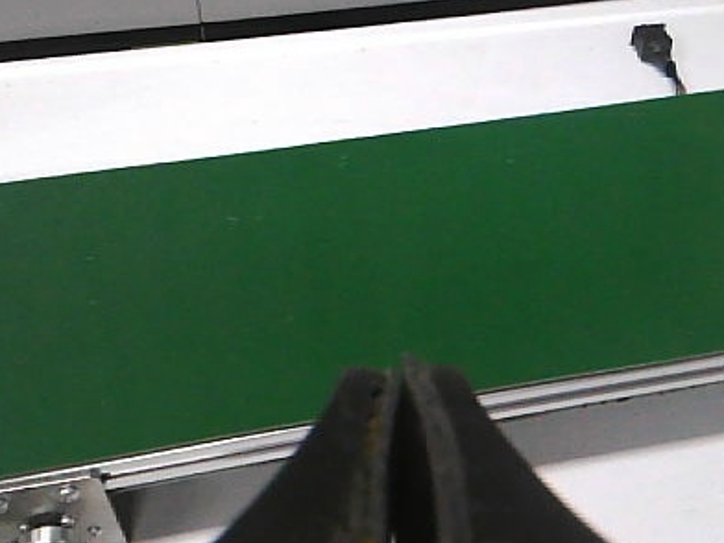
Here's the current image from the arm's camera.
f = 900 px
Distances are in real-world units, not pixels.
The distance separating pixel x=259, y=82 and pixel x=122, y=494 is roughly 28 centimetres.
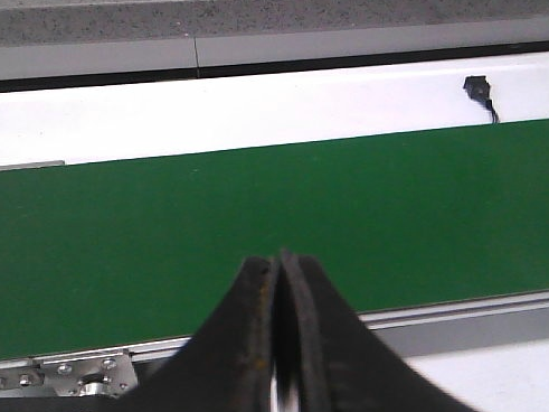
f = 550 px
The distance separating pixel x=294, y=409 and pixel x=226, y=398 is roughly 4 centimetres.
